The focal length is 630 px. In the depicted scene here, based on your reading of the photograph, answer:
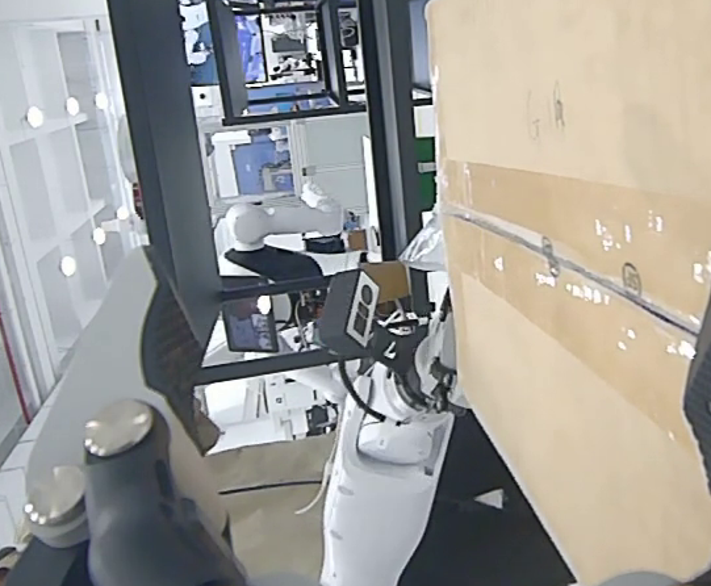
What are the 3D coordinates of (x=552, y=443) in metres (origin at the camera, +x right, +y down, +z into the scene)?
(0.075, 0.061, 0.249)

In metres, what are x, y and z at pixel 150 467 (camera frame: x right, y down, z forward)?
(-0.024, 0.021, 0.088)

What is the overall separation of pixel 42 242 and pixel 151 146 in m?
5.062

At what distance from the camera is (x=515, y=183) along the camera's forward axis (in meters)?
0.233

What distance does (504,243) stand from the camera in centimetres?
26.5

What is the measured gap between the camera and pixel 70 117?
551.6 cm

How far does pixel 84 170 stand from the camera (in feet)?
19.115

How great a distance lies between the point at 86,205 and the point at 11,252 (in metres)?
0.987

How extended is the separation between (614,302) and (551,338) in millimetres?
61

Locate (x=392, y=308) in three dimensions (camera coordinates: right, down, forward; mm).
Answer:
(31, 21, 576)

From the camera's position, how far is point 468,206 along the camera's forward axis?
0.309 metres

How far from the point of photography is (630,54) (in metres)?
0.134

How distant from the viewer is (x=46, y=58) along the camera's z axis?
5306mm

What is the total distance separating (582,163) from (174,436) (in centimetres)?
12.8

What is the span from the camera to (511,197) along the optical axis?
241mm

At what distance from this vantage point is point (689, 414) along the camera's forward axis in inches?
3.72

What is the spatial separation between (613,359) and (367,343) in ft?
1.259
